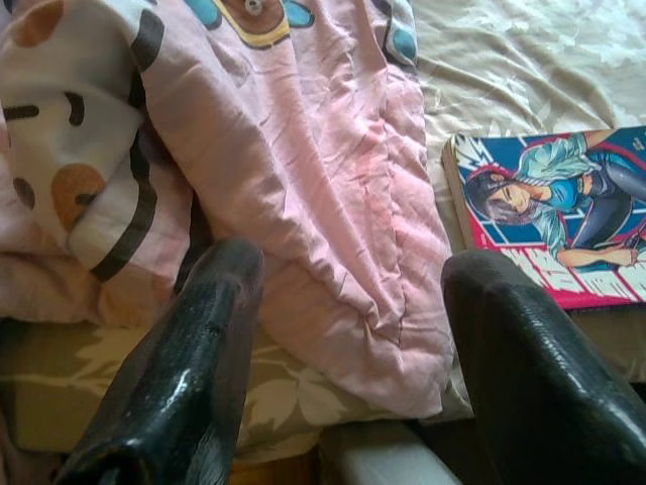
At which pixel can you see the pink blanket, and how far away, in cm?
(333, 203), 29.0 cm

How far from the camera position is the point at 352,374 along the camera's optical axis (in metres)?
0.28

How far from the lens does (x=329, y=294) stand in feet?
0.85

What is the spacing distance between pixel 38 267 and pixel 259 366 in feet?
0.49

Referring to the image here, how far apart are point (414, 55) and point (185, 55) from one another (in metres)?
0.26

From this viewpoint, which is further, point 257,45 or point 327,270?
point 257,45

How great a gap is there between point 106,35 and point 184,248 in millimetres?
104

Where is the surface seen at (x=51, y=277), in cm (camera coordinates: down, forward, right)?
(1.8, 24.4, -16.3)

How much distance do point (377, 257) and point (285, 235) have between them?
7.9 cm

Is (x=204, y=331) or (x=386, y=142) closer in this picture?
(x=204, y=331)

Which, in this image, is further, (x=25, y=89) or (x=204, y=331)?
(x=25, y=89)

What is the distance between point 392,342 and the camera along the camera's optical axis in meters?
0.27

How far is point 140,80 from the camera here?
20.2 centimetres

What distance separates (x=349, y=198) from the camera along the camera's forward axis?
302mm

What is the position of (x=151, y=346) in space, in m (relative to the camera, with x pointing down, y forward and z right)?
(0.015, 0.061, -0.026)

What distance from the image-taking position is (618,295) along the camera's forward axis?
0.30 m

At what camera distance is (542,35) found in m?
0.42

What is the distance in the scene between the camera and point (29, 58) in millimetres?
169
